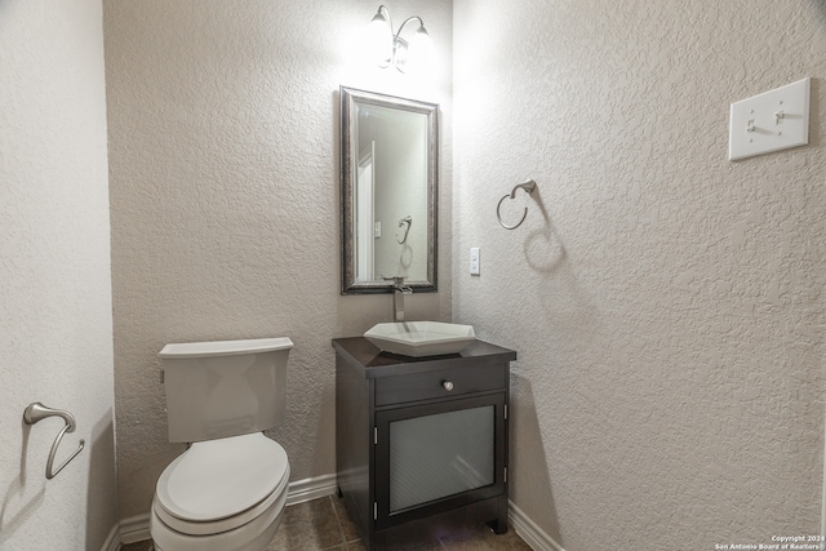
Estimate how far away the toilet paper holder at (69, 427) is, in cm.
86.8
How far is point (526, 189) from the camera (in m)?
1.45
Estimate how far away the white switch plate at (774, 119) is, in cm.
76.7
